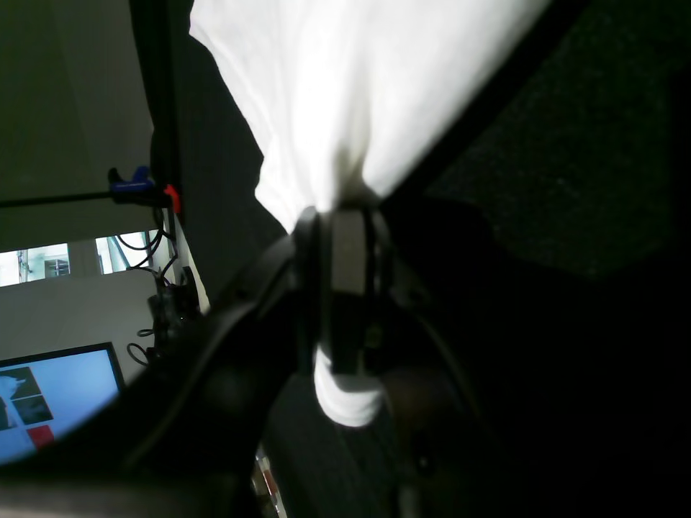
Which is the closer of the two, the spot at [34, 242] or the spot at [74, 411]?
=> spot at [34, 242]
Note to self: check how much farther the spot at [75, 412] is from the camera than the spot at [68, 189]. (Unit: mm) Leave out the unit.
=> 225
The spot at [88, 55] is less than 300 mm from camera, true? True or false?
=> False
